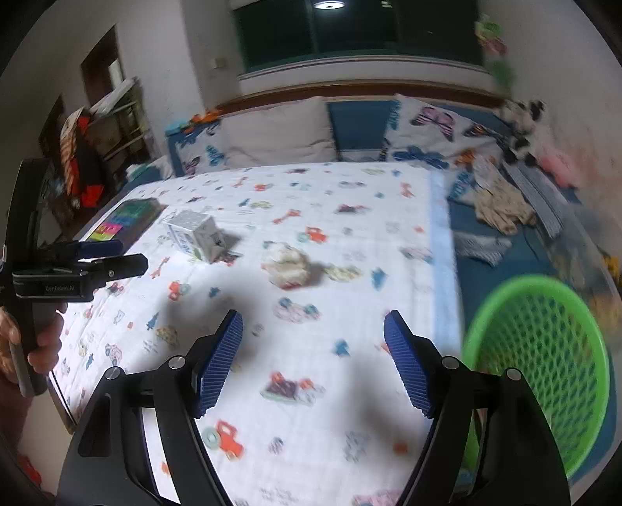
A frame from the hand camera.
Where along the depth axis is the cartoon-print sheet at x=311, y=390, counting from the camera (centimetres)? 19.5
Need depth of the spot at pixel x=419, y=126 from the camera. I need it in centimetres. 90.0
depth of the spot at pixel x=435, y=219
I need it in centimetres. 33.8
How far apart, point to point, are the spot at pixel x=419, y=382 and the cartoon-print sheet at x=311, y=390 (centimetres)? 15.2
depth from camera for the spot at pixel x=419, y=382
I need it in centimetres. 7.1
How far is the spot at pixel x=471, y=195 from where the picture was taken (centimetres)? 80.6
